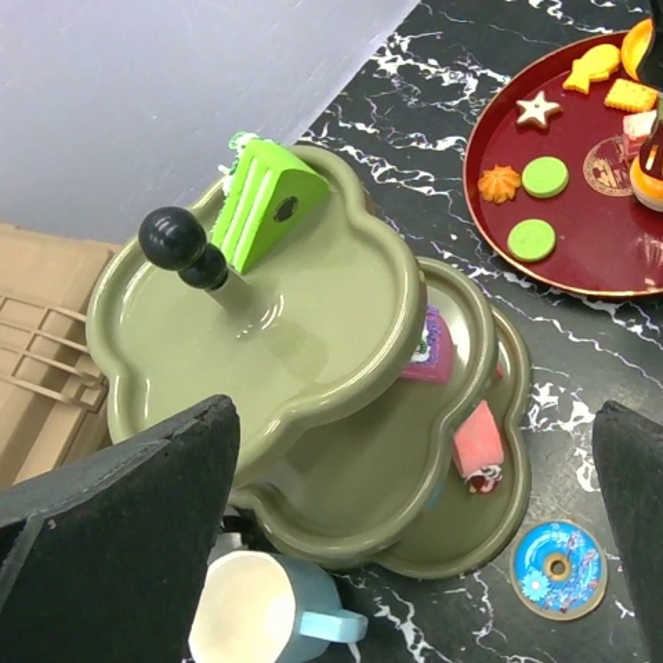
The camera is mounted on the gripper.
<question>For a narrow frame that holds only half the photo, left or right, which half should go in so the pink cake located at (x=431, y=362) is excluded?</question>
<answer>left</answer>
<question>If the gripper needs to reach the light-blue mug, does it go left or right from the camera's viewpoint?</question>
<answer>left</answer>
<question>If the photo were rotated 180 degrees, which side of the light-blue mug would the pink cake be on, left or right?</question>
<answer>left</answer>
